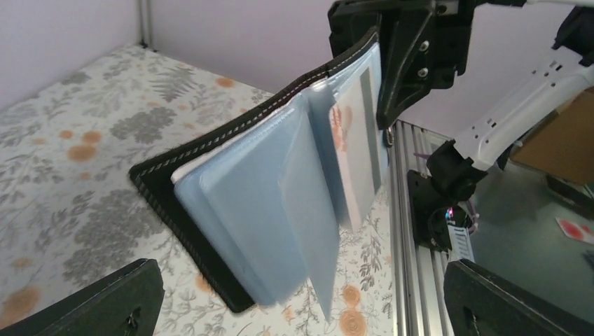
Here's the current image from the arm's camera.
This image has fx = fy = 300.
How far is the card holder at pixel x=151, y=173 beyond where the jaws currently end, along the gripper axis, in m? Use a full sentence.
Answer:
To be level with the card holder at pixel x=151, y=173, the gripper must still advance 0.024 meters.
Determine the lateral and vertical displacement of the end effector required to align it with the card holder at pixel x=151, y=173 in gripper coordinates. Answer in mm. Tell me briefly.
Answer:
It's 55 millimeters left and 24 millimeters up.
